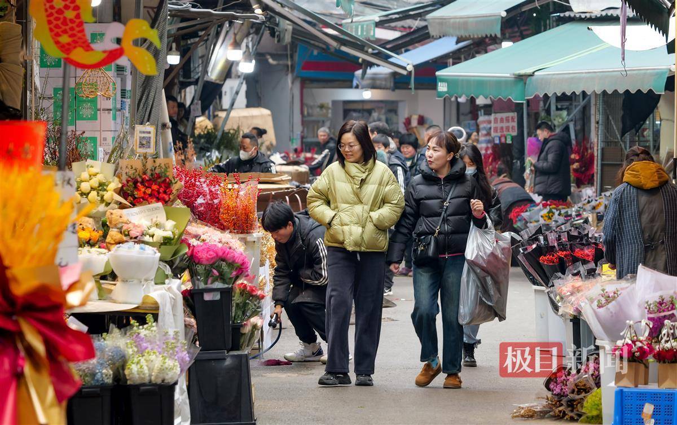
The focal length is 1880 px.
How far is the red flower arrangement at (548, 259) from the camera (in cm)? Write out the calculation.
Edges: (538, 258), (559, 258)
Actual span ≈ 16.6 cm
Span in the image = 559 - 538 = 21 px
Depth = focal length * actual span / span in the image = 1880 * 16.6 / 21 = 1486.1 cm
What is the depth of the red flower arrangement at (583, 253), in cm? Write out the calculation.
Edges: (573, 250), (594, 256)
Actual span ≈ 17.2 cm
Span in the image = sqrt((594 - 573)^2 + (256 - 250)^2) = 22 px
Depth = focal length * actual span / span in the image = 1880 * 17.2 / 22 = 1469.8 cm
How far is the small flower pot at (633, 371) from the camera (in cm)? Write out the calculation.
Edges: (615, 373), (648, 373)
Actual span ≈ 19.4 cm
Span in the image = 648 - 615 = 33 px
Depth = focal length * actual span / span in the image = 1880 * 19.4 / 33 = 1105.2 cm
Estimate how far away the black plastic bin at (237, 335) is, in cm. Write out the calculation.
Edges: (237, 323), (235, 350)
Actual span ≈ 17.6 cm
Span in the image = sqrt((237 - 235)^2 + (350 - 323)^2) = 27 px
Depth = focal length * actual span / span in the image = 1880 * 17.6 / 27 = 1225.5 cm
